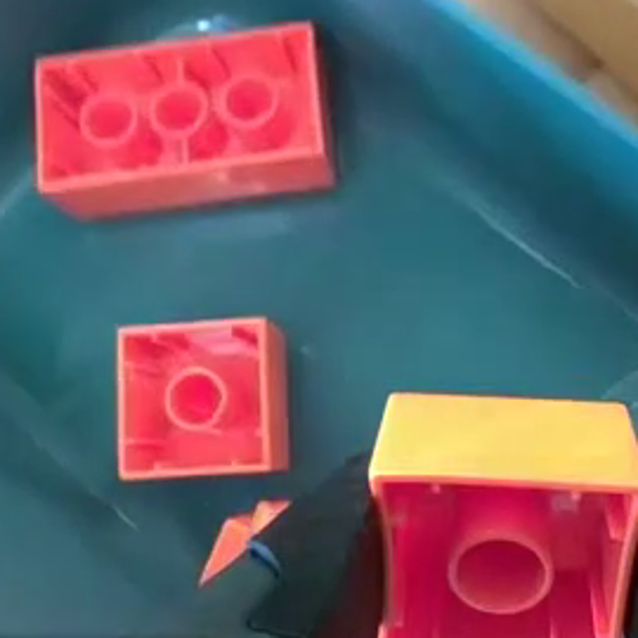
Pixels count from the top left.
Would `dist(the red-orange block at (506, 478)) < dist(the red block at (180, 119))` evaluate to true, with dist measured from the camera?

yes

If you slide a card upward over the picture from the bottom, which of the red block at (180, 119) or the red-orange block at (506, 478) disappears sooner?

the red-orange block

Is this statement false or true: the red block at (180, 119) is not to the left of the red-orange block at (506, 478)?

false

To drag the red block at (180, 119) away from the red-orange block at (506, 478), should I pull it leftward in the picture?

yes

Would `dist(the red block at (180, 119)) < dist(the red-orange block at (506, 478))` evaluate to true, with dist measured from the camera?

no

If this photo were flipped upside down, would the red block at (180, 119) appear below the red-orange block at (506, 478)?

yes

